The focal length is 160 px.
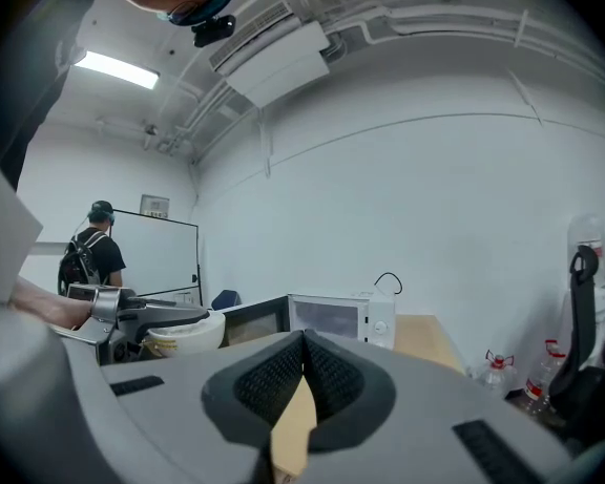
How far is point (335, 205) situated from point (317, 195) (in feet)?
0.575

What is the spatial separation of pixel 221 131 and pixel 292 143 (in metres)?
1.449

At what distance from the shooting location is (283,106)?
1.521 meters

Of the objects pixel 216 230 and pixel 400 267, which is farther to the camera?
pixel 216 230

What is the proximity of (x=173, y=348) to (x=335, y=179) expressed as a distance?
124.9 cm

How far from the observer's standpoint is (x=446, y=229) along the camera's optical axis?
74.4cm

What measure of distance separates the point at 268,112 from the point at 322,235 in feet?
5.590

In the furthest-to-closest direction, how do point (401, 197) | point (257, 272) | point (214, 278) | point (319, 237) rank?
point (214, 278), point (257, 272), point (319, 237), point (401, 197)

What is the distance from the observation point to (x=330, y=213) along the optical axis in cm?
115.8

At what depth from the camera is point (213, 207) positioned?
2074mm

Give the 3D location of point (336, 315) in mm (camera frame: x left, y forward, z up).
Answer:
(-151, 653, -327)

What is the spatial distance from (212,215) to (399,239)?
7.327 ft

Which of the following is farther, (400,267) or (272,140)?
(272,140)

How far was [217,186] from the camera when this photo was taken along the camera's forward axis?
6.738 feet

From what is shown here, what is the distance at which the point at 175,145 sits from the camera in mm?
1930

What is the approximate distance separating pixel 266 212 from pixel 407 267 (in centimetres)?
126.2

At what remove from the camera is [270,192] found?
149.4 cm

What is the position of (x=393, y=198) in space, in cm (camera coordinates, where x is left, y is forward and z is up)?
(-58.5, 92.7, 28.4)

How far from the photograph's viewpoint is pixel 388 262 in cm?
92.5

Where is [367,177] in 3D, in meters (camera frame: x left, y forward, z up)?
(-0.448, 1.025, 0.452)

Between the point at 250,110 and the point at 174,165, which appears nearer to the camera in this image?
the point at 250,110

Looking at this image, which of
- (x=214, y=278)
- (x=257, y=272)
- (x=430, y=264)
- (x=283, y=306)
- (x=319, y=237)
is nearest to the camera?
(x=283, y=306)

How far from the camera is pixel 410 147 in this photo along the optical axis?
86.8 cm
